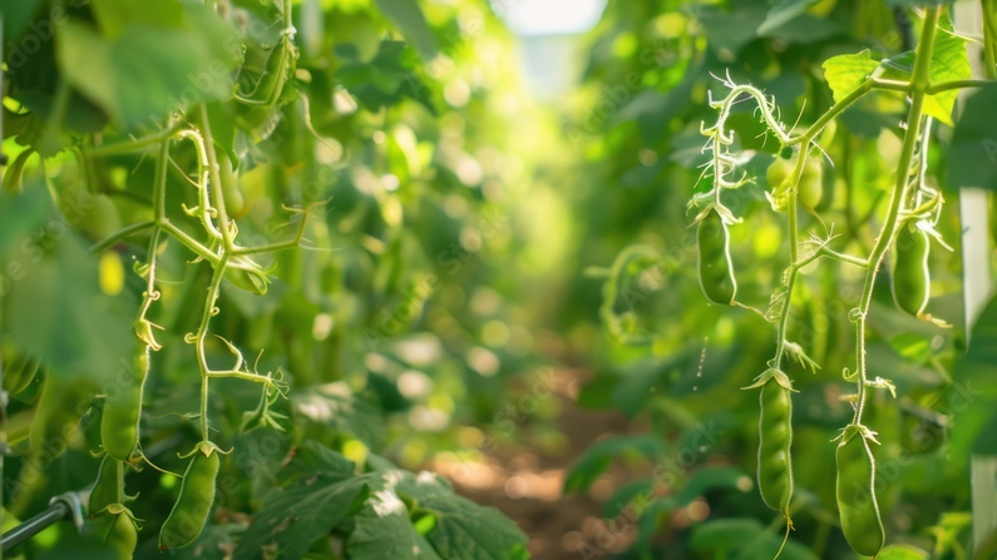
The hanging pea pod seen at (775, 442) measures 1.6 centimeters across.
A gripper closing on the plant stem seen at (894, 203) needs an opening of about 0.5 centimeters.
The longest side of the hanging pea pod seen at (775, 442) is approximately 7.4 centimeters.
A straight line from the hanging pea pod seen at (775, 442) to the green leaf seen at (146, 54) would be 34.3 centimeters long.
The camera is separated from the hanging pea pod seen at (775, 442) by 61.8 centimeters.
